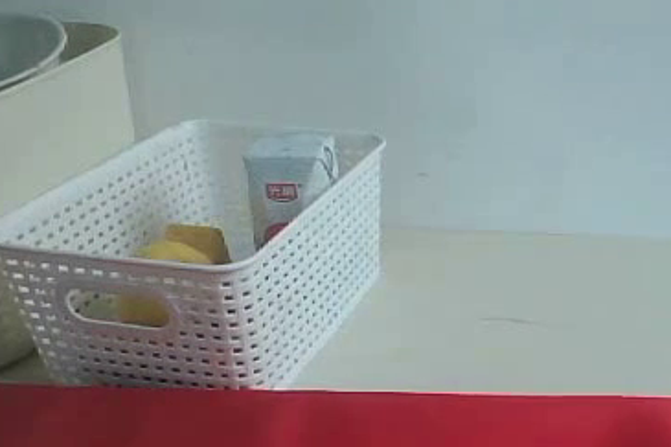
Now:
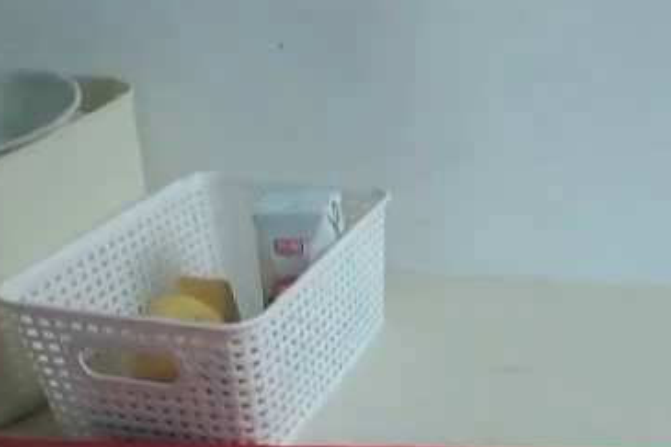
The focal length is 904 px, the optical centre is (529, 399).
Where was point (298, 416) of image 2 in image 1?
[293, 362]
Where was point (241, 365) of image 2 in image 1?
[233, 308]
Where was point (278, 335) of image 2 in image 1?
[270, 279]
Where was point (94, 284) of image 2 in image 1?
[82, 230]
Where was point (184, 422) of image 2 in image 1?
[175, 367]
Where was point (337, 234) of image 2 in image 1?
[331, 180]
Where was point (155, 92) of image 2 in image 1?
[143, 38]
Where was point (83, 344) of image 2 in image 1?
[70, 288]
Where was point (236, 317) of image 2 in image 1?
[226, 260]
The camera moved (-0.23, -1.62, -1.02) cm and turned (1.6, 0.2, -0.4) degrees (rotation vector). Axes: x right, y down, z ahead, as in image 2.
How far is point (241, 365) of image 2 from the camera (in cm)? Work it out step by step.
In image 1: (233, 308)
Lens distortion: small
With the camera's turn undone = (233, 308) rotated by (-1.6, -0.2, 0.4) degrees = (231, 331)
Parallax in y = 331 - 365 = -34 px
Pixels from centre = 331 - 399 = -68 px
Depth = (focal length * move down - pixels from centre * move ahead) / parallax = (904 * (-1.62) - (-68) * (-1.02)) / (-34) = (-1464.48 - 69.36) / (-34) = -1533.84 / (-34) = 45.1 cm
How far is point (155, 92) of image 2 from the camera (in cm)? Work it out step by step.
In image 1: (143, 38)
Lens distortion: small
With the camera's turn undone = (143, 38) rotated by (-1.6, -0.2, 0.4) degrees = (146, 64)
Parallax in y = 64 - 92 = -28 px
Pixels from centre = 64 - 399 = -335 px
Depth = (focal length * move down - pixels from centre * move ahead) / parallax = (904 * (-1.62) - (-335) * (-1.02)) / (-28) = (-1464.48 - 341.7) / (-28) = -1806.18 / (-28) = 64.5 cm
